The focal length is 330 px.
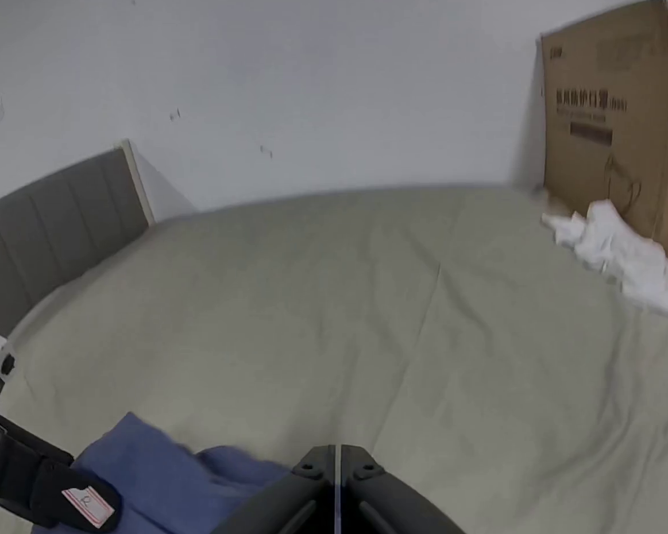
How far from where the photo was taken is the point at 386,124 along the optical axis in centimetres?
97.9

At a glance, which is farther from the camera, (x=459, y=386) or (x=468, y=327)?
(x=468, y=327)

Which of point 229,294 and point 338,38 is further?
point 338,38

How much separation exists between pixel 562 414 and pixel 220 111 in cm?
123.3

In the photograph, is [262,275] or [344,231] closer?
[262,275]

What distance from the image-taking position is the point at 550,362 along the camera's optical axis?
287 mm

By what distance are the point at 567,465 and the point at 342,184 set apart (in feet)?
3.359

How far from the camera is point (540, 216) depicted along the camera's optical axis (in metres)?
0.671

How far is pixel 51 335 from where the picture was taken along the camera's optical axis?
1.710ft

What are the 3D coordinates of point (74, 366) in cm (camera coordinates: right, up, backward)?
(-42.7, -14.6, -40.8)

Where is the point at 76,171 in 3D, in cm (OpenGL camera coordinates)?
(-88.3, 36.5, -88.6)

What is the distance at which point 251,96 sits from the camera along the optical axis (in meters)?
1.010

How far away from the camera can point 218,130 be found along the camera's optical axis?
3.557 ft

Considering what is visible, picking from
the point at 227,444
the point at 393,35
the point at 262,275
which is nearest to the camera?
the point at 227,444

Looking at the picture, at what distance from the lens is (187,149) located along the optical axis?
1.134m

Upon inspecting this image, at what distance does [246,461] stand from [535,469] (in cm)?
24.1

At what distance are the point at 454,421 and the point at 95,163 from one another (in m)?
1.328

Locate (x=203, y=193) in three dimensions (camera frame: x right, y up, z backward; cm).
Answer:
(-50.6, 29.9, -120.5)

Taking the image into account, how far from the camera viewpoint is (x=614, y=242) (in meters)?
0.425

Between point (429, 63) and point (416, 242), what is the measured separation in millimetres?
653

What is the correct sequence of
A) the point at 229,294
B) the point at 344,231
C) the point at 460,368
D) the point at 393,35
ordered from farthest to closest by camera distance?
the point at 393,35
the point at 344,231
the point at 229,294
the point at 460,368

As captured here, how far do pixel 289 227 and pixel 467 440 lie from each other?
653 millimetres

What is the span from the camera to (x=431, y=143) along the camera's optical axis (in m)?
0.977
